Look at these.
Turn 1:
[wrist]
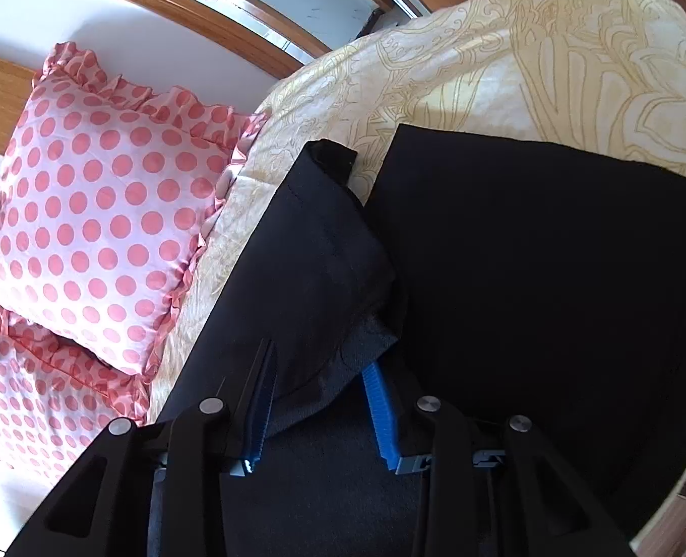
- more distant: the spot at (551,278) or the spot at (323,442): the spot at (323,442)
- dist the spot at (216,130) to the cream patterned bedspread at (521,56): 0.39 metres
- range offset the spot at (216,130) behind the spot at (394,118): 0.21 metres
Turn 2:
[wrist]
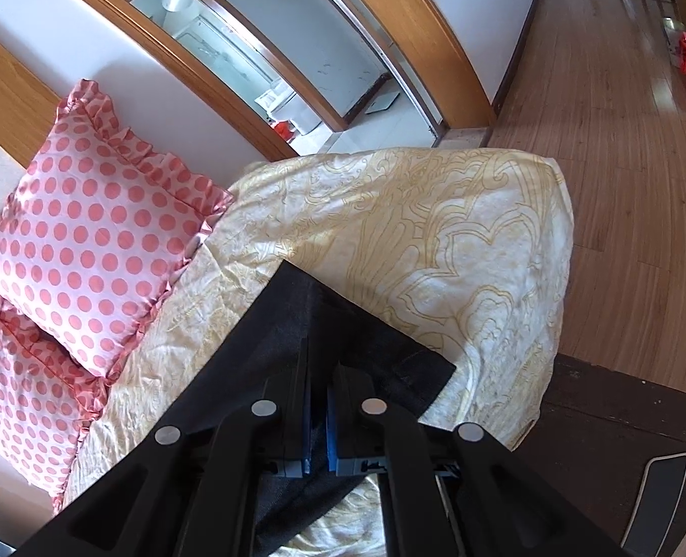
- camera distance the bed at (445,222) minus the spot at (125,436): -0.11 metres
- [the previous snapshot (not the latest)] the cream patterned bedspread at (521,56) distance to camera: 0.10 metres
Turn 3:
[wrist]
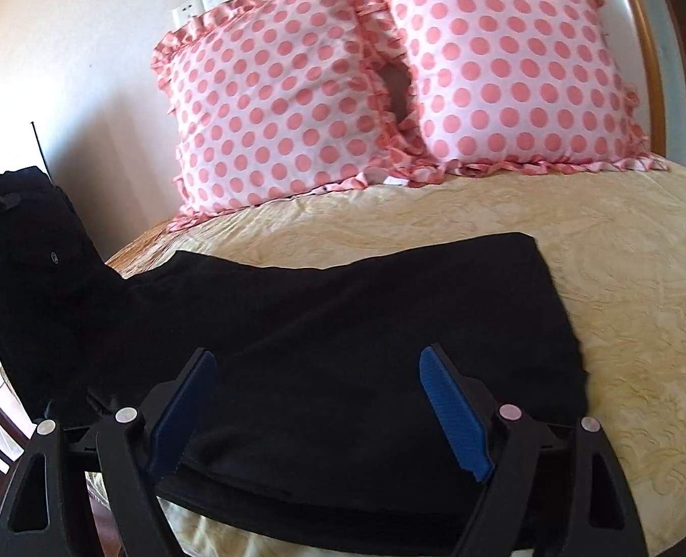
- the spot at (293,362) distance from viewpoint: 0.18 metres
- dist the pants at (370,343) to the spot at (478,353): 0.06 metres
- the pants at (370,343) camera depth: 0.18 metres
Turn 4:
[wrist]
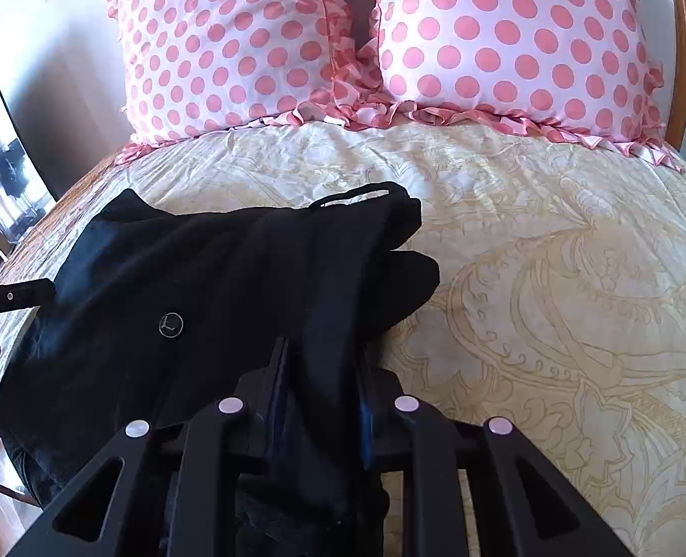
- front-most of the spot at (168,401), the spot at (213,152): the spot at (168,401)
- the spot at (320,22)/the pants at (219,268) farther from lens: the spot at (320,22)
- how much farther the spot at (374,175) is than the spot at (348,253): 0.11 metres
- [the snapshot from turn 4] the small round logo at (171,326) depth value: 0.14 metres
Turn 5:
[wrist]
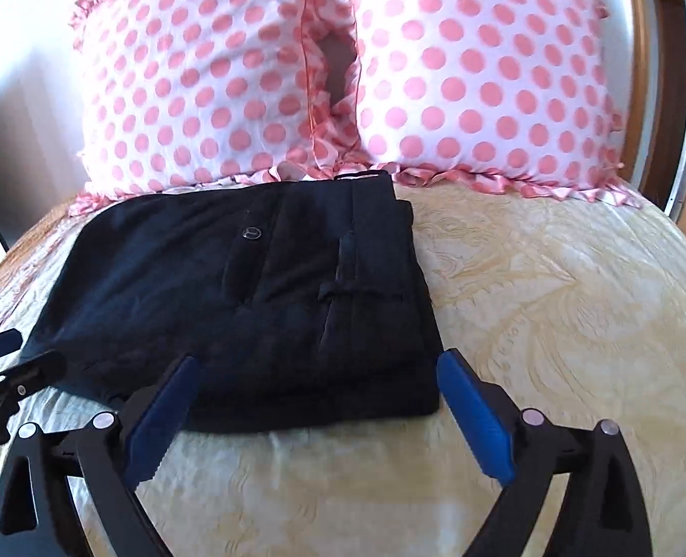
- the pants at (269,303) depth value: 0.17 metres
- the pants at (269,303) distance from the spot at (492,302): 0.15 metres
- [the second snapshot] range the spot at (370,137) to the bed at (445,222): 1.86 metres
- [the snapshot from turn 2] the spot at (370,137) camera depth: 1.82 metres
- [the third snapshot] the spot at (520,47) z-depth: 0.28 metres
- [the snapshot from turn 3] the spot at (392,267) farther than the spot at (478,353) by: 0.07 metres
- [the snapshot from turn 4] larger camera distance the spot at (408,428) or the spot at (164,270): the spot at (164,270)
